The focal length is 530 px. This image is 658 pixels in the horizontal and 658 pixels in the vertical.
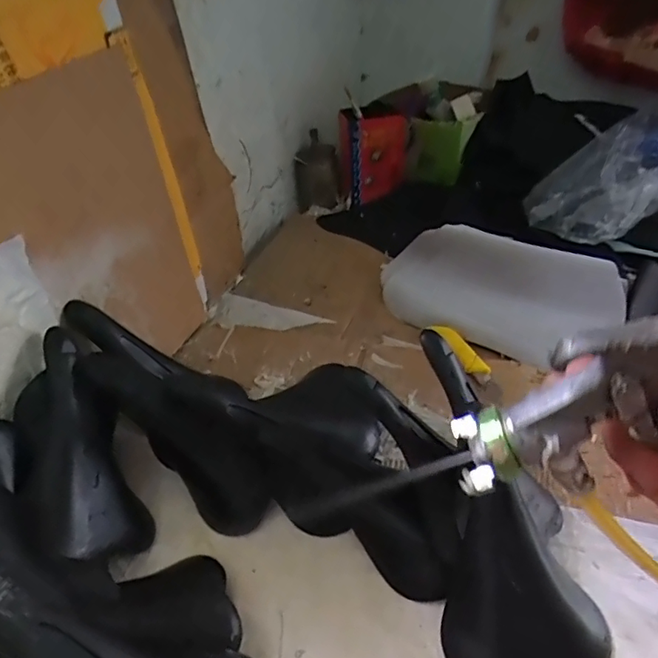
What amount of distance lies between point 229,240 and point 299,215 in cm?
26.5

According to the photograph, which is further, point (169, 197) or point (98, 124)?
point (169, 197)

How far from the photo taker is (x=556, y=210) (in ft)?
3.21

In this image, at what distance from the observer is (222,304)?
3.022ft

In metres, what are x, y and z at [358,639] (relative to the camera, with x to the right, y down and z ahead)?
(0.028, 0.302, 0.521)

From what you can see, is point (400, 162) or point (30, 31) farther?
point (400, 162)

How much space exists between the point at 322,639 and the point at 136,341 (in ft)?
1.29

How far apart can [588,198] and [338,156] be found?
483 mm

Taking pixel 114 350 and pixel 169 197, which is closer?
pixel 114 350

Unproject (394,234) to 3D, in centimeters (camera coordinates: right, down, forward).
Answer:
(12.9, -18.5, 105.3)

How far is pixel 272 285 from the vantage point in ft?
3.11

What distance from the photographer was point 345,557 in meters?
0.57

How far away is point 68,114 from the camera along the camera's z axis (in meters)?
0.58

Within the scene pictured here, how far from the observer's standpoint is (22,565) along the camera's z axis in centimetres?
46.7

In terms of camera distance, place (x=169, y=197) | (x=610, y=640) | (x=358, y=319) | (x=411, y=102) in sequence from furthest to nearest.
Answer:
(x=411, y=102) > (x=358, y=319) > (x=169, y=197) > (x=610, y=640)

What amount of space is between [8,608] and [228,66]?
77.9 centimetres

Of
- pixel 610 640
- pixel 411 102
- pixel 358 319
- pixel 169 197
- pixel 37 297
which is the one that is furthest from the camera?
pixel 411 102

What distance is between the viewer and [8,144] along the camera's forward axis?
1.756 ft

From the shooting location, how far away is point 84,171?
0.61m

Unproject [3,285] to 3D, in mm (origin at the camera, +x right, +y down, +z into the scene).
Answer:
(-332, -45, 545)

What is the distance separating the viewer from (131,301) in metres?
0.71

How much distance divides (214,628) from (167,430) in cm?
20.5

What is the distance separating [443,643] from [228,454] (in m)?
0.29
